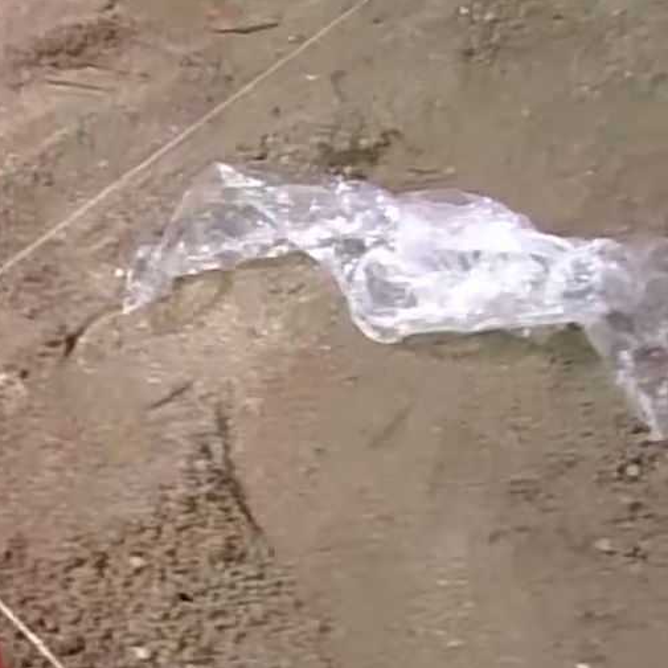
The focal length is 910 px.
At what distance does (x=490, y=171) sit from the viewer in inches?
27.97

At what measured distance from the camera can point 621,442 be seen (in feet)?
1.848

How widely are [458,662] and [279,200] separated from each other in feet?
1.089

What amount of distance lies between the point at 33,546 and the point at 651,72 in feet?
1.983

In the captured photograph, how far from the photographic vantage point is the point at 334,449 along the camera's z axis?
553mm

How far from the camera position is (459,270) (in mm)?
584

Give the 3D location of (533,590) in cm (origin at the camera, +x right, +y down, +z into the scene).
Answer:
(10.9, 14.0, 49.5)

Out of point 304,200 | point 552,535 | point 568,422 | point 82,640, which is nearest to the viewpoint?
point 82,640

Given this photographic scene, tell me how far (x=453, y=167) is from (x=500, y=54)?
0.440ft

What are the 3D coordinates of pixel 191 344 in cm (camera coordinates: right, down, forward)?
(-9.3, 0.7, 59.4)

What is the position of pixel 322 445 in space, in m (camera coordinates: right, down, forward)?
(-0.007, 0.068, 0.554)

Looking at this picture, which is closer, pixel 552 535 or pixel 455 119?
pixel 552 535

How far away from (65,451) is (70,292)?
12.9 cm

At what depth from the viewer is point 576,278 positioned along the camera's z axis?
0.580 meters

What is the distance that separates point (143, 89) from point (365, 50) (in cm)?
18.2

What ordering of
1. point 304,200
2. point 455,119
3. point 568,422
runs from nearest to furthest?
point 568,422
point 304,200
point 455,119

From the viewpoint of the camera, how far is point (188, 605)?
47.4 cm

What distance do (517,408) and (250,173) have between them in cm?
25.1

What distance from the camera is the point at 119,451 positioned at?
538mm

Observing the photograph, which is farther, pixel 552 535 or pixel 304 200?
pixel 304 200

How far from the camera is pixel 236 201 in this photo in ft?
2.120

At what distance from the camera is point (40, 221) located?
0.658 metres

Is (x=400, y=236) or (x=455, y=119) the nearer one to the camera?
(x=400, y=236)
